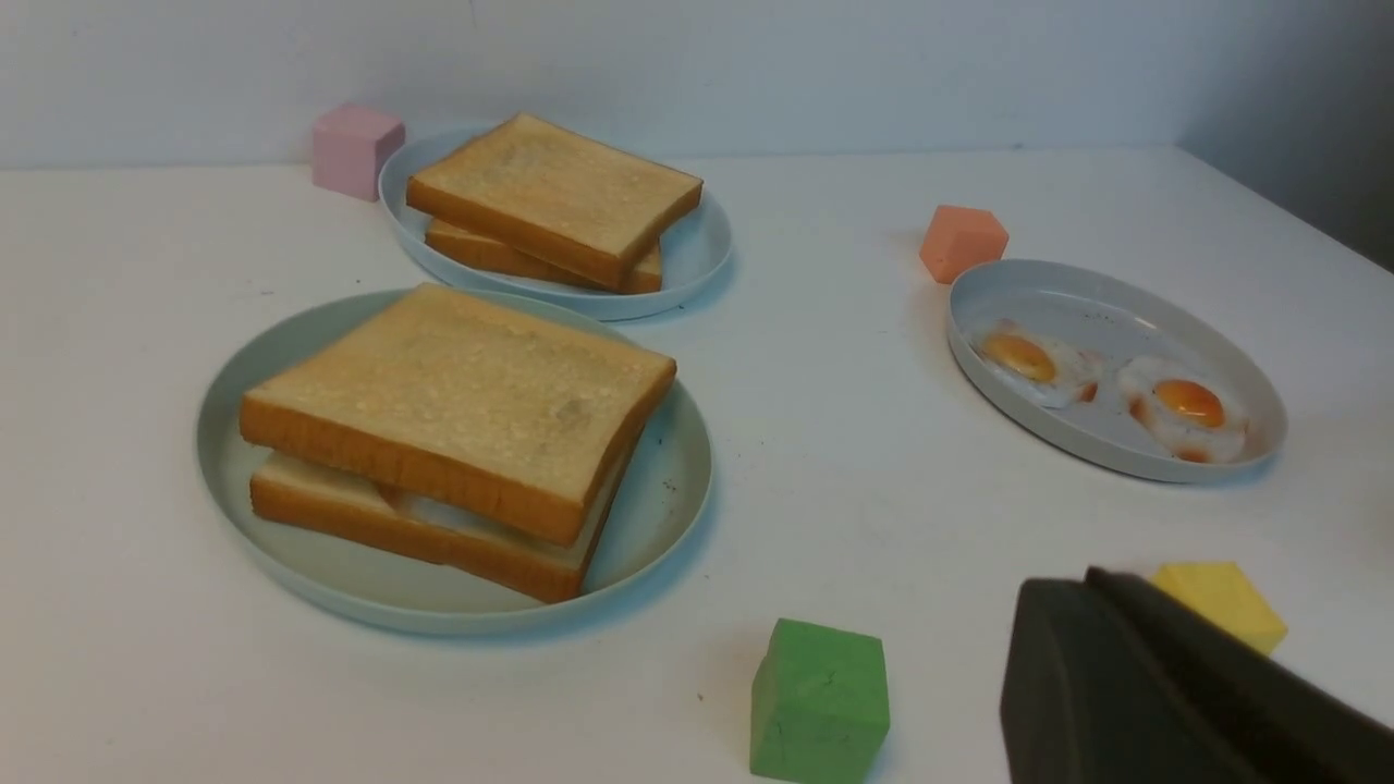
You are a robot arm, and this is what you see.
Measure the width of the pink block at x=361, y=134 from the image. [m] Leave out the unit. 0.039
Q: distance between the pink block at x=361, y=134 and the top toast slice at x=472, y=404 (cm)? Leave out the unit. 23.8
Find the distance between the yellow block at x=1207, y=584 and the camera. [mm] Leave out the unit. 375
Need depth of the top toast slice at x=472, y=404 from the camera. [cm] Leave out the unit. 34.0
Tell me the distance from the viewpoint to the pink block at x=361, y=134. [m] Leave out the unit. 0.507
